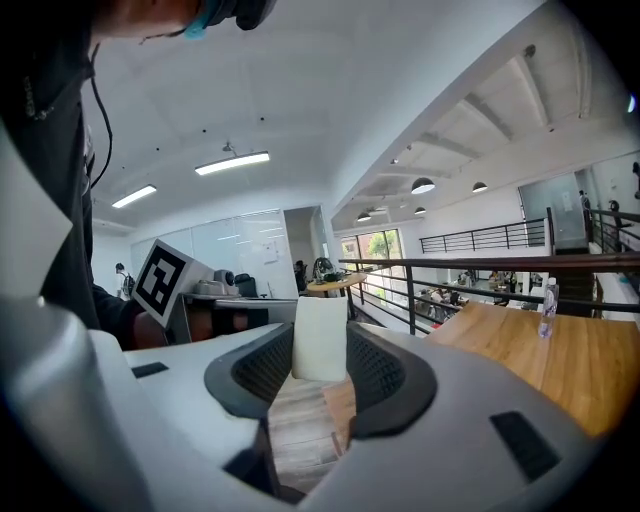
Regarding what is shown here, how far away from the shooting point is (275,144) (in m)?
2.56

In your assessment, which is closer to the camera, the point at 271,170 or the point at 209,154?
the point at 209,154

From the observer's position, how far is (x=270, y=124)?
2.14 m

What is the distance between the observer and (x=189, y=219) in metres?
2.74

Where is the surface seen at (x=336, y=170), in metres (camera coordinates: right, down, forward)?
(0.289, -1.569, 2.735)

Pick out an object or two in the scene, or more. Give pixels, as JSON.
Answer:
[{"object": "block", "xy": [320, 339]}]

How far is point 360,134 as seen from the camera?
167.1cm

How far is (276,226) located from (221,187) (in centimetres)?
159.2

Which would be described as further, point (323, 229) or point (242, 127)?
point (323, 229)

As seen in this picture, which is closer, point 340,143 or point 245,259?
point 340,143

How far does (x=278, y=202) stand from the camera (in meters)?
3.19

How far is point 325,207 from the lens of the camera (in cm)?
342.7

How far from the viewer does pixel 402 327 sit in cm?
165.6

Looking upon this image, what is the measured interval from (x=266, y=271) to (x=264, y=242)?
0.62 meters

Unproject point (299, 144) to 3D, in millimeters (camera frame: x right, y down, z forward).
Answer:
(-451, -2171, 2693)

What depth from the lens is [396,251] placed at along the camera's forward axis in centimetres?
723.2

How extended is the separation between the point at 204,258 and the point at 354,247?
571.5 cm

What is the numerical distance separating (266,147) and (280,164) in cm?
55.6
